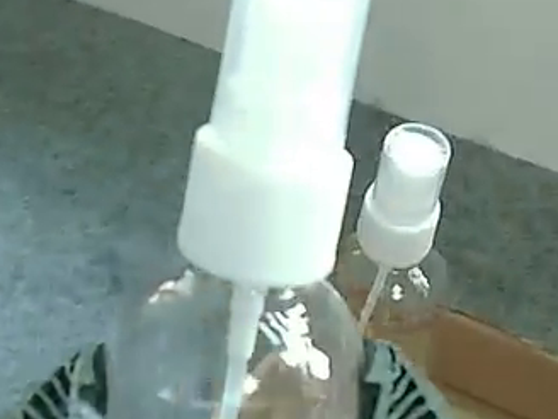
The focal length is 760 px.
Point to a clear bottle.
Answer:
(242, 370)

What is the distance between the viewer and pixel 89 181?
41.0cm

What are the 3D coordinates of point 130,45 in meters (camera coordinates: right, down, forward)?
(-0.099, -0.109, 0.508)

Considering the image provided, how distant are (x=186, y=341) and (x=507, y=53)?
328 mm

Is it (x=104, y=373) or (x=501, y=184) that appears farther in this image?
(x=501, y=184)

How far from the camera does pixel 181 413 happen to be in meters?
0.12

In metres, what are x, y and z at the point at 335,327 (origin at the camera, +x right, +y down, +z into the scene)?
(0.009, 0.019, 0.122)

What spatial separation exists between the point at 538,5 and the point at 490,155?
0.287ft

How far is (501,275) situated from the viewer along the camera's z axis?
1.199ft

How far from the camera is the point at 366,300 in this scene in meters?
0.24

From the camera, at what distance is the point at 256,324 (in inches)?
4.39

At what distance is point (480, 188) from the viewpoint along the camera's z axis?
410 millimetres

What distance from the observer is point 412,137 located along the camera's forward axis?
20.5 centimetres

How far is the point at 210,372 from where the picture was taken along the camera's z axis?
11.5 centimetres

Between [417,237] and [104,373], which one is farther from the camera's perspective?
[417,237]

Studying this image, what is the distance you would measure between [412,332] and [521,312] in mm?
115

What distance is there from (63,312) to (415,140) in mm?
205
